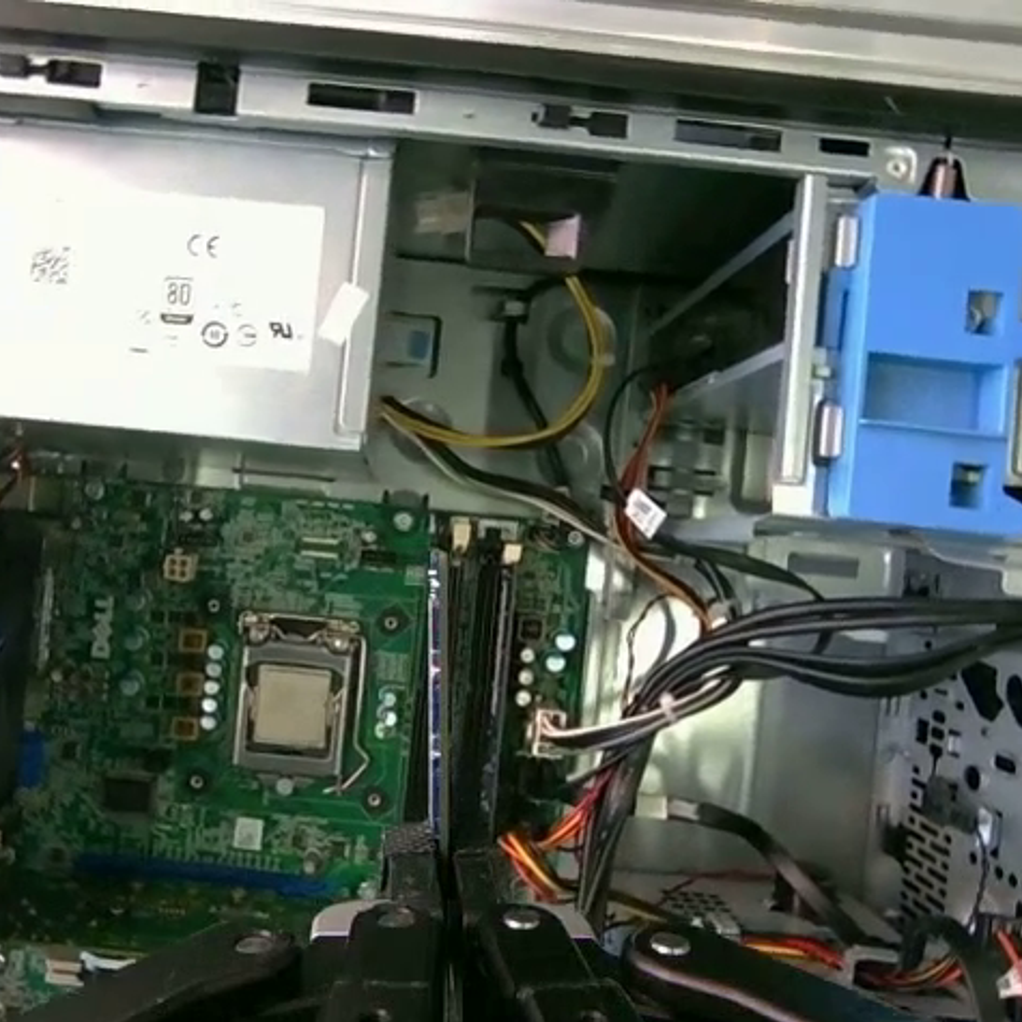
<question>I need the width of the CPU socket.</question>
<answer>0.047 m.</answer>
